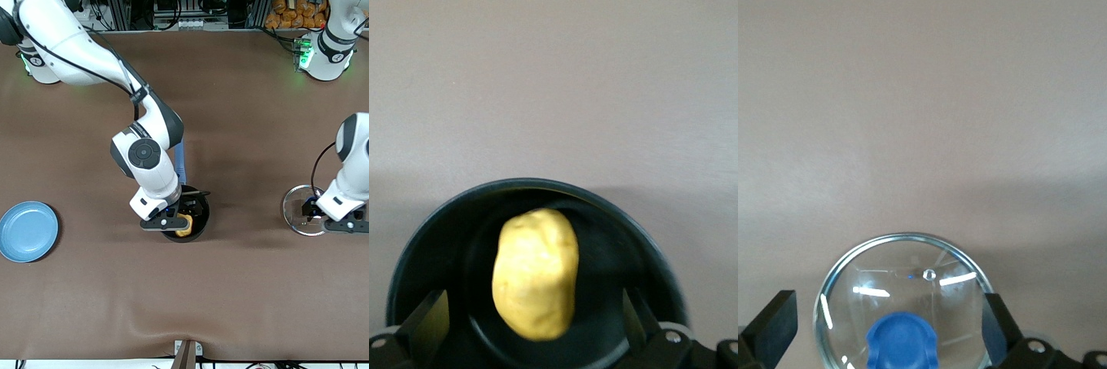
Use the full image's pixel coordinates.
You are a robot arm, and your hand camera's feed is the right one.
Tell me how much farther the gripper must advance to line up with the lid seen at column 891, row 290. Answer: About 13.0 centimetres.
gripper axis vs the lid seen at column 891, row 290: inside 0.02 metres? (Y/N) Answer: N.
